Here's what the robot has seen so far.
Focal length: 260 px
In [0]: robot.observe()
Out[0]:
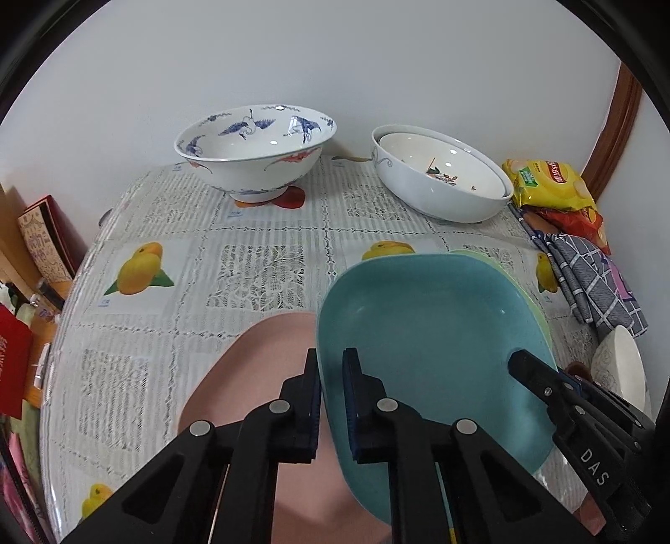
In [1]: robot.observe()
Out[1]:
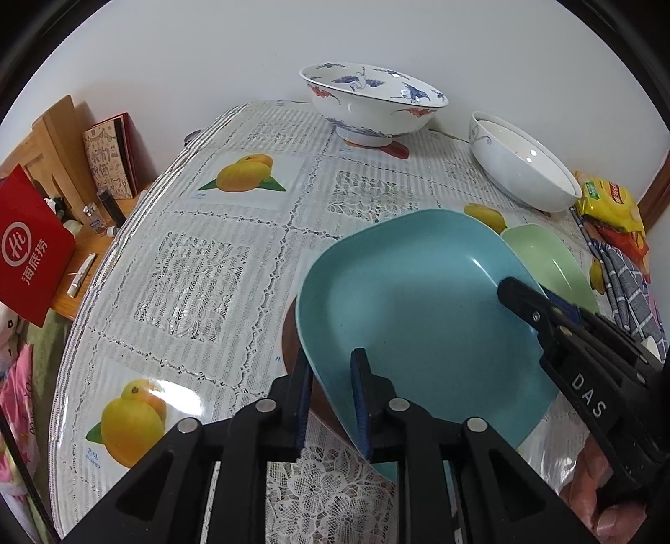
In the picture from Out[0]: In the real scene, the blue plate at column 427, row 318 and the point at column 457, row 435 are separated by 9.4 cm, point to point.
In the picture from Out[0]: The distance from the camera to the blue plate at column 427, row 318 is 14.9 cm.
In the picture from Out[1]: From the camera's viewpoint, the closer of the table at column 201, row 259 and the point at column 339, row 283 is the point at column 339, row 283.
